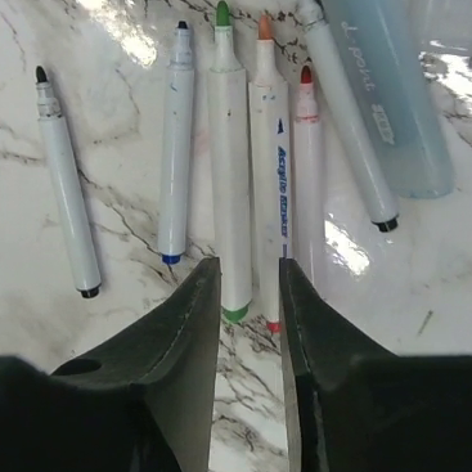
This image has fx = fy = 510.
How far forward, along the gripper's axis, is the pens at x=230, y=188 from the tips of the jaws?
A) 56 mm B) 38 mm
B
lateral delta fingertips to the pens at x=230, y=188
Left by 7 mm.
